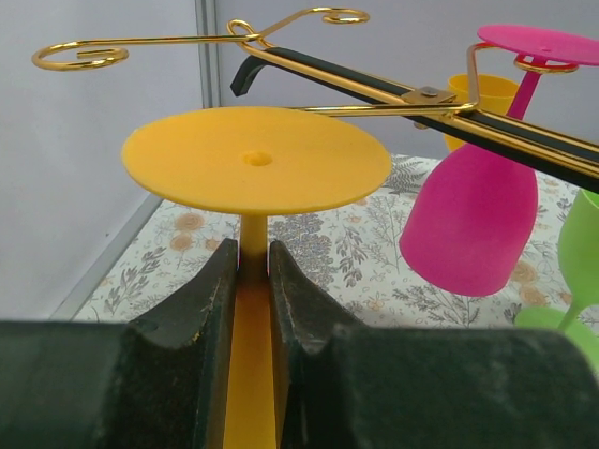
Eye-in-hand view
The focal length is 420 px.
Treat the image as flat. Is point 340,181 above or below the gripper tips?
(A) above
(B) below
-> (A) above
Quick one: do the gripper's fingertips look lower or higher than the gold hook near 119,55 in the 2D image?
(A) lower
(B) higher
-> (A) lower
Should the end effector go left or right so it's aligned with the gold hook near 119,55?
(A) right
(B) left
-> (B) left
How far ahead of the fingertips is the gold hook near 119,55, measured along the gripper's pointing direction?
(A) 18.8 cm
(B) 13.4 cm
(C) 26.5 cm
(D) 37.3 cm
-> (B) 13.4 cm
